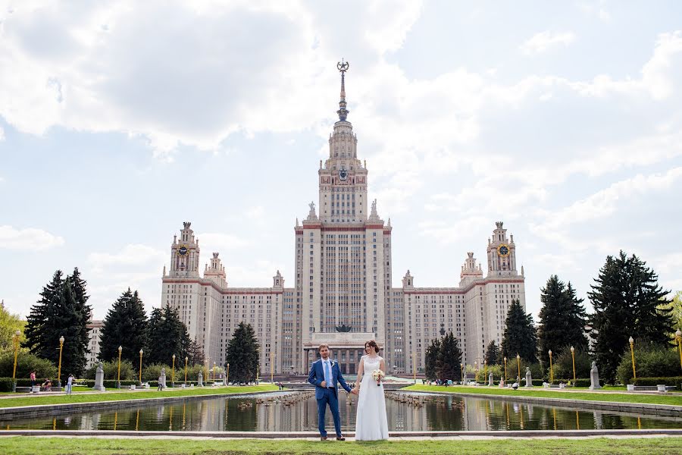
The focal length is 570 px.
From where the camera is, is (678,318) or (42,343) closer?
(42,343)

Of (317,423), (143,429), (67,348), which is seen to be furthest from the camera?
(67,348)

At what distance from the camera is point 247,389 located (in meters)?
72.8

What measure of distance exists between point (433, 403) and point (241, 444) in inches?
1160

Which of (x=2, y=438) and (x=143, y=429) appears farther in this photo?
(x=143, y=429)

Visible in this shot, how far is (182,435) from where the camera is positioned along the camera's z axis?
1734cm

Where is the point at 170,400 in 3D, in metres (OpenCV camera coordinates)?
(-13.18, 13.35, 44.06)

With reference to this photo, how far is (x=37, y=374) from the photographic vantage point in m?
50.8

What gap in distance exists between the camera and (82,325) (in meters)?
62.5

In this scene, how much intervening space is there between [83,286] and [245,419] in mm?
46608

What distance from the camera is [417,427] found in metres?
22.2

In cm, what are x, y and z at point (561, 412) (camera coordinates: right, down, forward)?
(1130, 948, 2911)

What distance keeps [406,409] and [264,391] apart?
4180 cm

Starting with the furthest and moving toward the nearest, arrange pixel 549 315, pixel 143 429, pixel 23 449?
pixel 549 315, pixel 143 429, pixel 23 449

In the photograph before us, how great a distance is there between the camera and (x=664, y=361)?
46.9 meters

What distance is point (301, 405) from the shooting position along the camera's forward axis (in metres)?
40.1

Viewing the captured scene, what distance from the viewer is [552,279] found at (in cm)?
7538

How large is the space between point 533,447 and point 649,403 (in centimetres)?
1959

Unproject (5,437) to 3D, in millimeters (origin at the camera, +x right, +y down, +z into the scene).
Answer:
(-9317, 5843, 15805)

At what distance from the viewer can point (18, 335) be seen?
1735 inches

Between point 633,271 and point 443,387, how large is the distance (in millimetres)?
31167

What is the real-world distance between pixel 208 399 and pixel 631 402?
109 ft

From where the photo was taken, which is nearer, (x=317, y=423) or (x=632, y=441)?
(x=632, y=441)
